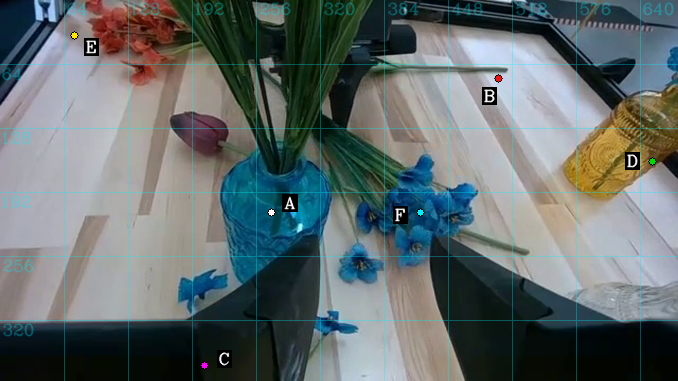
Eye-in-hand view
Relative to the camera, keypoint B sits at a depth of 49.9 cm.
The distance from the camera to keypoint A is 18.9 cm.
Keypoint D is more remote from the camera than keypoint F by 4.8 cm.
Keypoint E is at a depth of 39.5 cm.
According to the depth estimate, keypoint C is 3.7 cm from the camera.
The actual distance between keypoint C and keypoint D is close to 43.7 cm.
